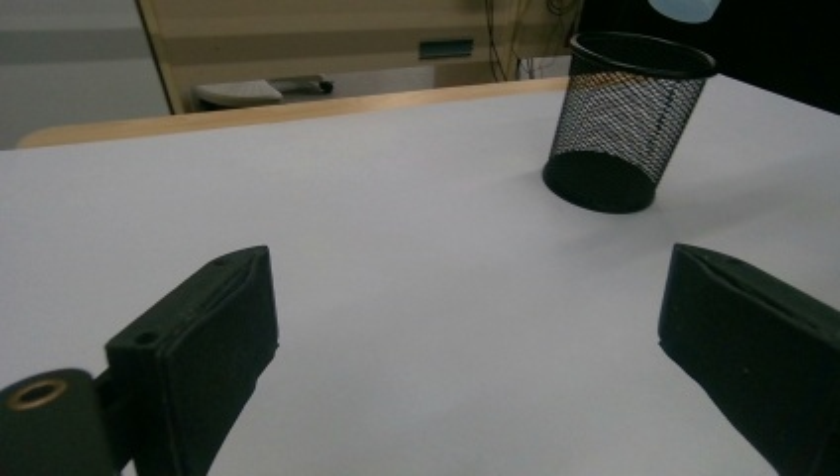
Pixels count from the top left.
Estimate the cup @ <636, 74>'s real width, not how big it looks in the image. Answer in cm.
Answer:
Roughly 7.7 cm.
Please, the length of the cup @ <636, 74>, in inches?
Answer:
Probably 5.0 in.
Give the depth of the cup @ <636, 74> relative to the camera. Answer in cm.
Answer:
Somewhere near 24.3 cm.
